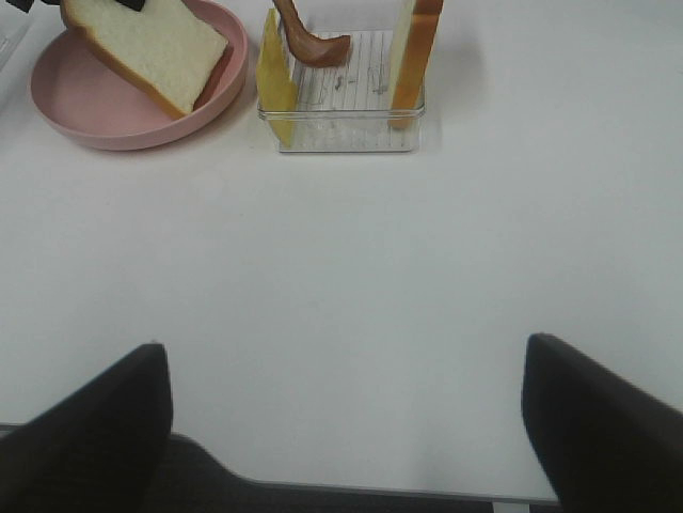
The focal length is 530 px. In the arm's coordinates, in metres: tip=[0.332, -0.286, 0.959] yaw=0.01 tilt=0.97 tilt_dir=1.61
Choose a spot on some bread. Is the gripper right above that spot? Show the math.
Bread: pixel (162, 48)
Spot straight below the gripper: below the picture
Error right in the picture ≈ -0.158 m
Error up in the picture ≈ 0.364 m
Picture right, in the arm's axes = (cos(yaw), sin(yaw)) = (cos(0.01), sin(0.01)) = (1.000, 0.010)
Picture up, in the arm's axes = (-sin(yaw), cos(yaw)) = (-0.010, 1.000)
Move = error right × picture right + error up × picture up = -0.158 × (1.000, 0.010) + 0.364 × (-0.010, 1.000) = (-0.162, 0.362) m
Goal = tip + move = (0.332, -0.286) + (-0.162, 0.362) = (0.170, 0.076) m
Distance to move = √((-0.162)² + 0.362²) = 0.397 m
Lined up (within 0.02 m)? 0.397 ≥ 0.02, so no
